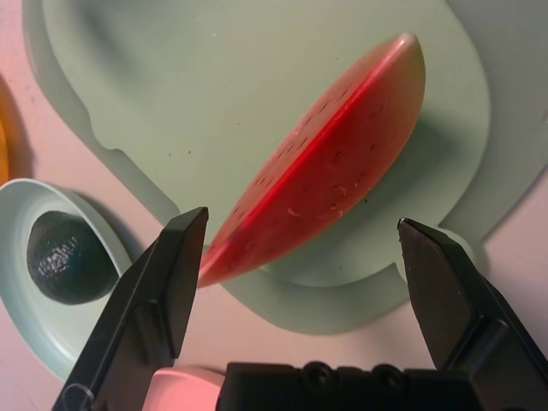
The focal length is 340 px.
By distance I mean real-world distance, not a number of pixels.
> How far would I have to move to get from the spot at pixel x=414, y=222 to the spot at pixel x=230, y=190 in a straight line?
around 122 millimeters
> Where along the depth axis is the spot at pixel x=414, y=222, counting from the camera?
around 119 millimeters
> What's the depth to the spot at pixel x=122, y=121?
around 230 millimeters
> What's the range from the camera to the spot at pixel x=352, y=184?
around 131 millimeters
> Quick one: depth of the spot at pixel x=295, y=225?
around 141 millimeters
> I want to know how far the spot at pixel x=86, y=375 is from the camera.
around 64 millimeters
